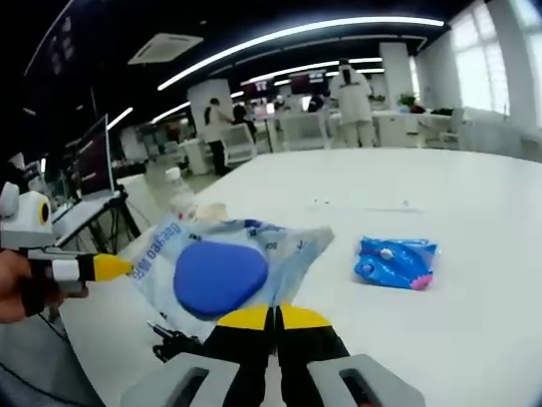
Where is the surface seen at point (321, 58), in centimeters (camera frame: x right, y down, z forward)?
(137.6, -395.3, 463.2)

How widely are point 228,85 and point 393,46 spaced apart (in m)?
4.733

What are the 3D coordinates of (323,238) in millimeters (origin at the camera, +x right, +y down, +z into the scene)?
(40, 27, 158)

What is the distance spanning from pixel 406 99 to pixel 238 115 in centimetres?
281.7

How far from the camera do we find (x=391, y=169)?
64.8cm

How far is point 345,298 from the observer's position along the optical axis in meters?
0.259

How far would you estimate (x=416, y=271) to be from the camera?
0.819ft

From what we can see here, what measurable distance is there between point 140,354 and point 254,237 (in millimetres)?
261

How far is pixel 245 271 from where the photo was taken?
6.43 inches

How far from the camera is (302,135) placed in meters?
2.422

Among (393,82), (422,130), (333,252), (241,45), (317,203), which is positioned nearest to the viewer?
(333,252)

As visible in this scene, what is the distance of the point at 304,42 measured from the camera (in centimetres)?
410.7

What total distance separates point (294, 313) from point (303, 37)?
5.594 meters

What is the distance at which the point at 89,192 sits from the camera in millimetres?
555

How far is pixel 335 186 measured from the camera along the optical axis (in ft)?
1.998

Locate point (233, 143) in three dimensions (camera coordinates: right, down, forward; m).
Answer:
(-0.541, -0.877, 2.942)

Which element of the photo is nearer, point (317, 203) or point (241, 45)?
point (317, 203)

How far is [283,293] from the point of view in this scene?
0.460 feet

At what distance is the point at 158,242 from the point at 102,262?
3.00 inches

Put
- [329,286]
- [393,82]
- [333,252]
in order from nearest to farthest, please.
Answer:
[329,286] → [333,252] → [393,82]

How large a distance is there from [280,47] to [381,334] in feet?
18.987

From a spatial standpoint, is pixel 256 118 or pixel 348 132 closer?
pixel 348 132

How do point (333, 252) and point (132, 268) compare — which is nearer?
point (132, 268)
